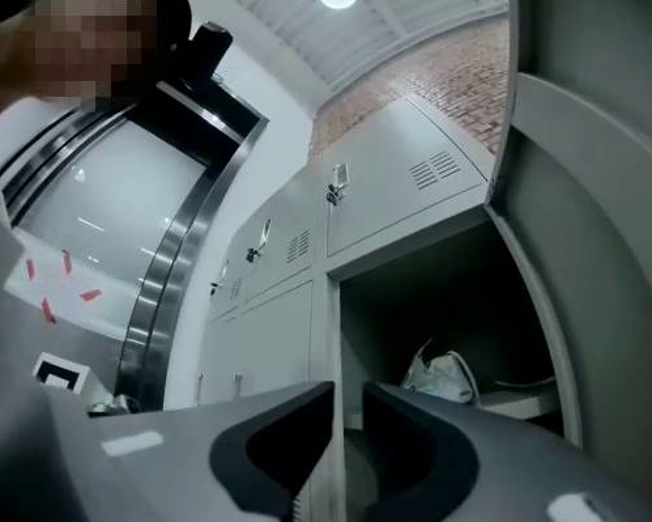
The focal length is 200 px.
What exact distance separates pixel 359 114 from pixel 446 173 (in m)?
1.91

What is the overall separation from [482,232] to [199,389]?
814mm

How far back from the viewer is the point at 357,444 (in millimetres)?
196

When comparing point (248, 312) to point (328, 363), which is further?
point (248, 312)

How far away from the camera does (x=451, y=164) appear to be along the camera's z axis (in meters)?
0.24

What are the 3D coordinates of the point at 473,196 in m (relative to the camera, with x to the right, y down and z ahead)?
(0.174, -0.082, 0.198)

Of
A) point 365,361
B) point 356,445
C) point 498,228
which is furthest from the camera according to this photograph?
point 365,361

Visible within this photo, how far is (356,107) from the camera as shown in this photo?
182.9 cm

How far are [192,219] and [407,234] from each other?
120.3cm

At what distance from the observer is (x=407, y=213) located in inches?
10.14

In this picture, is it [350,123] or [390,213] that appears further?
[350,123]

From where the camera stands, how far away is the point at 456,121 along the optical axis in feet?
2.63

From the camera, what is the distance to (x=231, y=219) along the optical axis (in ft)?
3.30

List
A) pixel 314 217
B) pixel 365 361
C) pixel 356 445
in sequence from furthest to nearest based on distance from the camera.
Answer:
pixel 314 217
pixel 365 361
pixel 356 445

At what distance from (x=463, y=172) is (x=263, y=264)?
18.27 inches

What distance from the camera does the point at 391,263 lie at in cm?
27.4

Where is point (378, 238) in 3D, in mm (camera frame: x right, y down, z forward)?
(73, -32, 273)

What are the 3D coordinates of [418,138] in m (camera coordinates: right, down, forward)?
(0.164, -0.231, 0.316)

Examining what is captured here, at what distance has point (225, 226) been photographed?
0.96 meters

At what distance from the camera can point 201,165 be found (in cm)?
122.0

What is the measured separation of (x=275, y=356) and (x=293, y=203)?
40.3cm

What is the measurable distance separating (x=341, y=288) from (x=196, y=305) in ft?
2.21
